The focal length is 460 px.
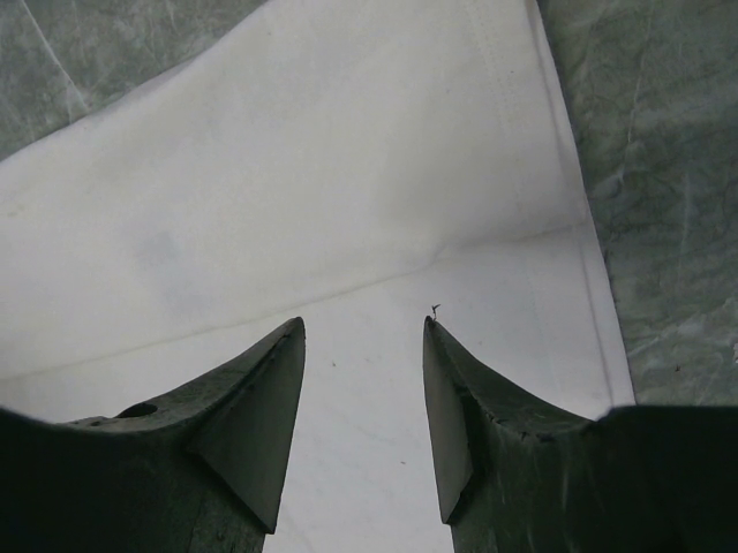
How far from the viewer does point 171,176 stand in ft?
0.71

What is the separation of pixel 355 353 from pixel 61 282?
0.18 metres

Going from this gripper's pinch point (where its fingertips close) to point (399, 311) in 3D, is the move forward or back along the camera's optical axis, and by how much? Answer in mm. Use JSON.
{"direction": "forward", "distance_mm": 60}

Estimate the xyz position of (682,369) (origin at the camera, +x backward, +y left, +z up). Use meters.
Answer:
(-0.183, -0.124, -0.039)

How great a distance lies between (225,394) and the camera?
85 millimetres

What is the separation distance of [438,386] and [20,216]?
270 millimetres

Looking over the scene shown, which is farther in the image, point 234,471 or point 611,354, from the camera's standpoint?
point 611,354

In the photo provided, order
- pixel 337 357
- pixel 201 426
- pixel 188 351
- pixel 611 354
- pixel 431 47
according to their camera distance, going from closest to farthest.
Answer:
pixel 201 426
pixel 431 47
pixel 611 354
pixel 337 357
pixel 188 351

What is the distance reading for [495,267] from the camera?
0.19m

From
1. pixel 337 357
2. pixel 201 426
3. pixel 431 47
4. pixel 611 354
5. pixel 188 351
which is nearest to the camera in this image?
pixel 201 426

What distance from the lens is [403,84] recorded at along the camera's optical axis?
0.17 metres

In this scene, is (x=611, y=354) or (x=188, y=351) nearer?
(x=611, y=354)

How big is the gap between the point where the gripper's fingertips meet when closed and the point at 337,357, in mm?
84

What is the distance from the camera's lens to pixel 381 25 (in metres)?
0.17

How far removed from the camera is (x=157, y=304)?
0.821 feet

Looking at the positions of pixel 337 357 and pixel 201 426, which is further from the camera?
pixel 337 357

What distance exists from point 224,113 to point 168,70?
32mm

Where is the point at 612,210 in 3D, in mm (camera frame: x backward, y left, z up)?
(-169, -88, 24)

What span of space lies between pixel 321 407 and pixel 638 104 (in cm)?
19.8

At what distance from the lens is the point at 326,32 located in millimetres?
174

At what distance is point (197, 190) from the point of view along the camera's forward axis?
21.6 cm

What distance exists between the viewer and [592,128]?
0.16 metres

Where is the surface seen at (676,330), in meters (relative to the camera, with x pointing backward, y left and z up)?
(-0.178, -0.118, -0.022)

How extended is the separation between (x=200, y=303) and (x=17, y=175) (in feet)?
0.41

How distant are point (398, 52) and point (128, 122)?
0.13 m

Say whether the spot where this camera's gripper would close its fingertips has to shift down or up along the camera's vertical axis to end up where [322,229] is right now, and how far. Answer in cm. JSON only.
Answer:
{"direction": "up", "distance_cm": 3.9}

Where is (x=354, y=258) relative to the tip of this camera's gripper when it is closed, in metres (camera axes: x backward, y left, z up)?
(-0.057, 0.005, 0.026)
